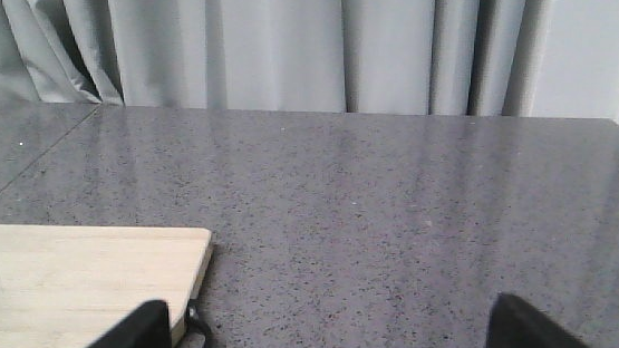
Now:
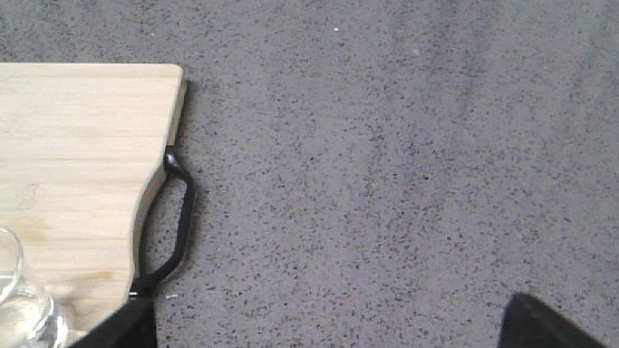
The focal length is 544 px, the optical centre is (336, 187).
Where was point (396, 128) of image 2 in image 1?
[413, 289]
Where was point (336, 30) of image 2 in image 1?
[353, 204]
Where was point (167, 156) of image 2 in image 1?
[189, 309]
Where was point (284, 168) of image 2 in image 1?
[303, 325]
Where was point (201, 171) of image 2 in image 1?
[220, 326]
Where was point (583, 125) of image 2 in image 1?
[599, 291]
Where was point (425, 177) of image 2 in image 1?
[445, 336]
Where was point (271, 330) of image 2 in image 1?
out of view
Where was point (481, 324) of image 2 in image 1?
out of view
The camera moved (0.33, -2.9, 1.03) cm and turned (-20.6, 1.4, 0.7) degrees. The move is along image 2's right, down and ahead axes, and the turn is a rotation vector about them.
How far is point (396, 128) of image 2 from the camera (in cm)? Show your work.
Same point in image 1: (413, 289)
Lens distortion: small
Without the rotation = (413, 289) rotated by (20.6, -1.4, -0.7) degrees = (399, 90)
Parallax in y = 90 − 128 = -38 px
Pixels from centre = 90 − 187 = -97 px
Depth = (focal length × move down − pixels from centre × move ahead) / parallax = (544 × (-2.9) − (-97) × 1.03) / (-38) = (-1577.6 − (-99.91)) / (-38) = -1477.69 / (-38) = 38.9 cm
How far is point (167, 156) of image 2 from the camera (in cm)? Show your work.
Same point in image 1: (189, 309)
Lens distortion: small
Without the rotation = (189, 309) rotated by (20.6, -1.4, -0.7) degrees = (177, 113)
Parallax in y = 113 − 156 = -43 px
Pixels from centre = 113 − 187 = -74 px
Depth = (focal length × move down − pixels from centre × move ahead) / parallax = (544 × (-2.9) − (-74) × 1.03) / (-43) = (-1577.6 − (-76.22)) / (-43) = -1501.38 / (-43) = 34.9 cm
